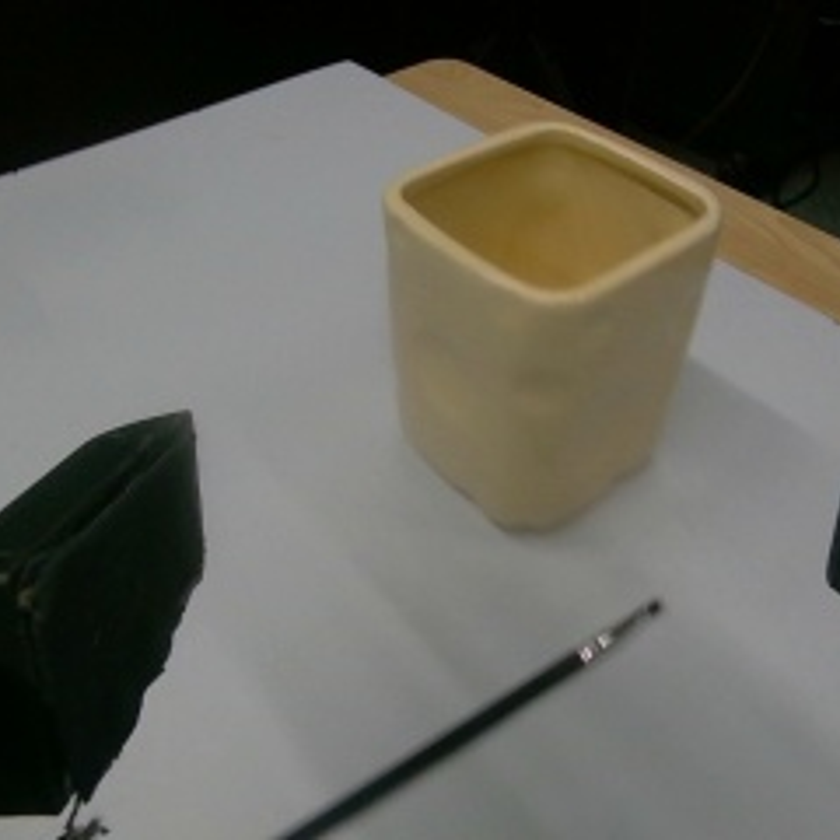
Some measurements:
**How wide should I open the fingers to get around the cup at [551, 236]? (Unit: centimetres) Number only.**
10.0

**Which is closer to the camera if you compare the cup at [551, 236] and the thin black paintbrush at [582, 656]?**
thin black paintbrush

